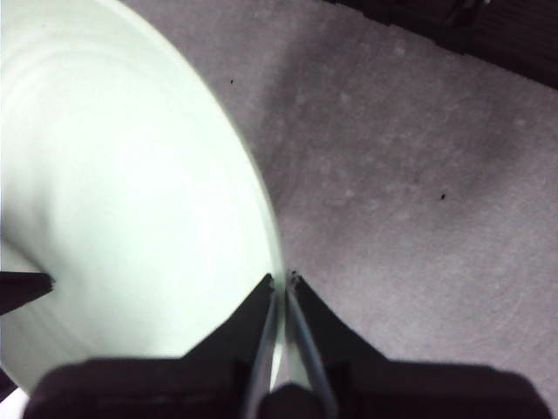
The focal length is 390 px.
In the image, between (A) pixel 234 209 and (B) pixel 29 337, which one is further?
(B) pixel 29 337

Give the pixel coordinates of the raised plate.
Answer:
(132, 201)

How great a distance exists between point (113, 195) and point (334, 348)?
121mm

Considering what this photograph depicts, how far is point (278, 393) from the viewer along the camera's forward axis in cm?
6.9

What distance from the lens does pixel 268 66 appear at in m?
0.365

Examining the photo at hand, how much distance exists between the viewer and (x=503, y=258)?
31.0 centimetres

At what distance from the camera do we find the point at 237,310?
0.335 ft

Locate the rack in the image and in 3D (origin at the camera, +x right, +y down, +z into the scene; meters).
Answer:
[487,35], at (0.149, -0.128, 0.292)

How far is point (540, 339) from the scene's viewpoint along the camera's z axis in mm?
304

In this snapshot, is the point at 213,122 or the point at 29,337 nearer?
the point at 213,122

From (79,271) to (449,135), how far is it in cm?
27.8

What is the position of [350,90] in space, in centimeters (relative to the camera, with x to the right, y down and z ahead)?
(5.6, -10.2, 34.1)

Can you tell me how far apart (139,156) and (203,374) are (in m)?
0.117

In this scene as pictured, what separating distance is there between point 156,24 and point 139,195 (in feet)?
1.023

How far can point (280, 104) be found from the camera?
0.363 metres

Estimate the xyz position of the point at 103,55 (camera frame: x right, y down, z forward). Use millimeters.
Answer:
(-65, -54, 140)

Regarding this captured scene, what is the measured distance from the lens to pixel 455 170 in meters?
0.317

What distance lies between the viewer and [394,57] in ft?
1.076

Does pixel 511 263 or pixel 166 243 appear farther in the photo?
pixel 511 263
